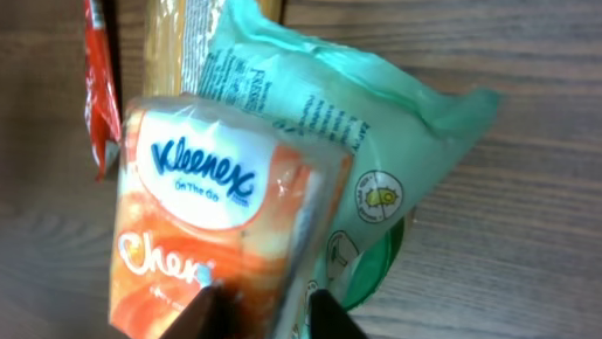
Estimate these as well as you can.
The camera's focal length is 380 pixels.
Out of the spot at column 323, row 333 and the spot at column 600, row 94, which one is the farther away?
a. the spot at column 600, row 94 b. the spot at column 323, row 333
a. the spot at column 600, row 94
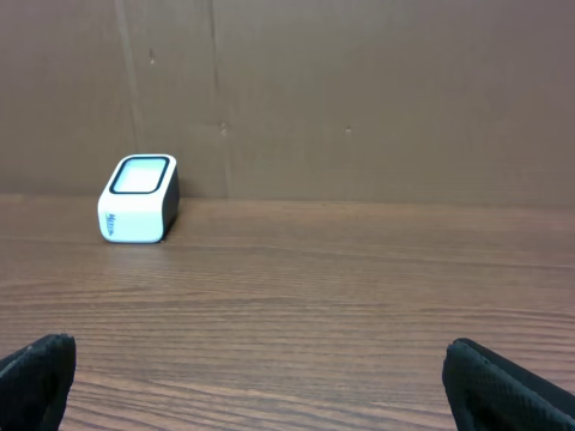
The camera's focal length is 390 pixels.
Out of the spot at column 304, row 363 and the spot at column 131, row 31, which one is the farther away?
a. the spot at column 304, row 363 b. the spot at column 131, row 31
b. the spot at column 131, row 31
